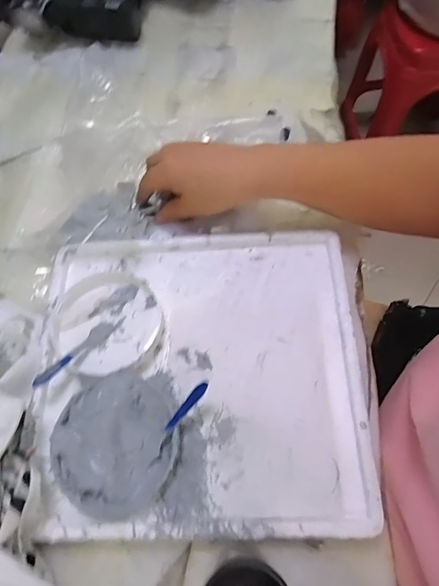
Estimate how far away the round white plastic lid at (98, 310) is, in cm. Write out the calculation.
Opposite edges: (55, 322), (164, 322)
Physical size ≈ 9.7 cm
Apparent size = 164 - 55 = 109 px
Focal length ≈ 410 px
Depth = focal length * physical size / apparent size = 410 * 9.7 / 109 = 36.5 cm
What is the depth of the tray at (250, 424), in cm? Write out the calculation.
Opposite edges: (35, 398), (376, 398)
Physical size ≈ 29.4 cm
Apparent size = 376 - 35 = 341 px
Depth = focal length * physical size / apparent size = 410 * 29.4 / 341 = 35.3 cm
